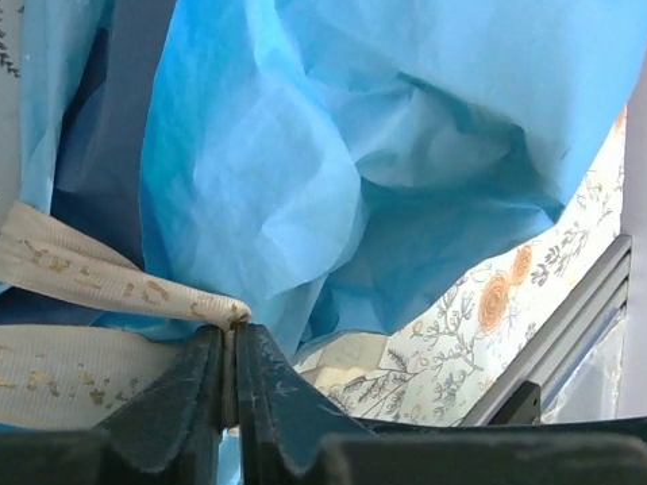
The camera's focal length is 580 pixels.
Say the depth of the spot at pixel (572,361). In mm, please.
It's roughly 532 millimetres from the lens.
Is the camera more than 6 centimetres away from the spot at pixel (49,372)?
yes
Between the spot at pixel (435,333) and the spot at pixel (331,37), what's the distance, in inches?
They're about 9 inches apart.
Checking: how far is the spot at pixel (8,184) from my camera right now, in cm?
Roughly 15 centimetres from the viewpoint.
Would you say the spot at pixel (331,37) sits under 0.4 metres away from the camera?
yes
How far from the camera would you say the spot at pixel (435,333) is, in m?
I'd estimate 0.35 metres.
